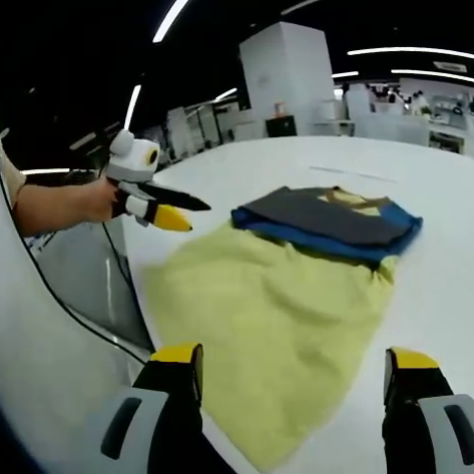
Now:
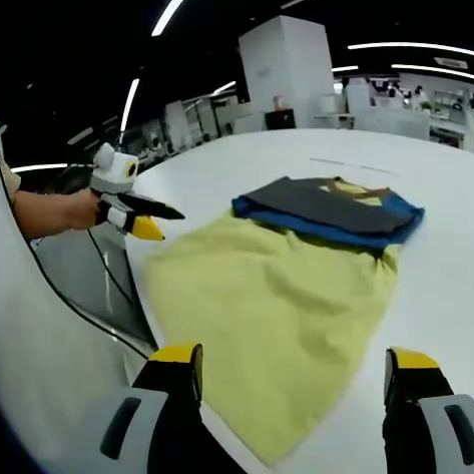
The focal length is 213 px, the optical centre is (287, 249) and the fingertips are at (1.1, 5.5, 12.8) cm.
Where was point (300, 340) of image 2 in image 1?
[295, 351]
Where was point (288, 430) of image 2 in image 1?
[283, 438]
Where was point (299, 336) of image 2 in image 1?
[294, 347]
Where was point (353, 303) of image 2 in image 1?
[348, 315]
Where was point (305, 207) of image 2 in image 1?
[303, 218]
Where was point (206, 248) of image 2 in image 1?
[206, 259]
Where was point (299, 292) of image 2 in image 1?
[295, 304]
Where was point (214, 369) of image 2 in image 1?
[213, 376]
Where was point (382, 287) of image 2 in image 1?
[377, 298]
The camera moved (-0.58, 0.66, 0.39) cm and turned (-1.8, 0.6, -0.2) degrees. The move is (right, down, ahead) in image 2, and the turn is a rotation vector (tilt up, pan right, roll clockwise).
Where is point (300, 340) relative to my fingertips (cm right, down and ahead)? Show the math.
Same point in image 1: (295, 351)
Lens distortion: small
Without the rotation = (295, 351) rotated by (1.8, -0.6, 0.2) degrees = (292, 343)
Shift in x = 292 − 300 = -8 px, too small to triangulate
Depth ≈ 17.5 cm
Right of the camera ≈ 1.1 cm
Down from the camera ≈ 8.0 cm
From the fingertips = (right, down, depth) − fingertips = (1.1, 8.0, 17.5) − (1.1, 5.5, 12.8) = (0.0, 2.5, 4.7) cm
Would the fingertips close on that exact spot? no
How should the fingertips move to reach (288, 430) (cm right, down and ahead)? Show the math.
Same point in image 1: (283, 438)
Lens distortion: too large to triangulate
Depth ≈ 11.3 cm
Right of the camera ≈ 0.1 cm
Down from the camera ≈ 13.2 cm
From the fingertips = (right, down, depth) − fingertips = (0.1, 13.2, 11.3) − (1.1, 5.5, 12.8) = (-1.0, 7.7, -1.5) cm
Would the fingertips close on that exact spot? no
